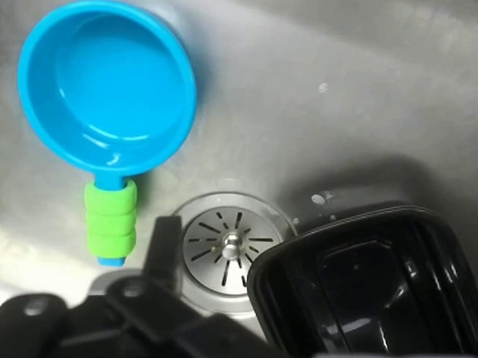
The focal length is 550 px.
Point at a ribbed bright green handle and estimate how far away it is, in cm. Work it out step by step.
Location: (111, 220)
Endpoints: (85, 220), (135, 220)
Size in pixels = 135 - 85 = 50 px
Physical size ≈ 3.6 cm
Depth = focal length × physical size / size in pixels = 550 × 3.6 / 50 = 39.6 cm
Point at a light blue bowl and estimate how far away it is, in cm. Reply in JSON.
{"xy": [117, 75], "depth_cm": 38.9}
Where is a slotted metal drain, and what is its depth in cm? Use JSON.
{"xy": [208, 232], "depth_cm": 44.9}
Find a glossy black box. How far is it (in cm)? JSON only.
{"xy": [384, 280], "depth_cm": 42.7}
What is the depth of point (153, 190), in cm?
43.5
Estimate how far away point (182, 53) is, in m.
0.335
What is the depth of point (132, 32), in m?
0.373
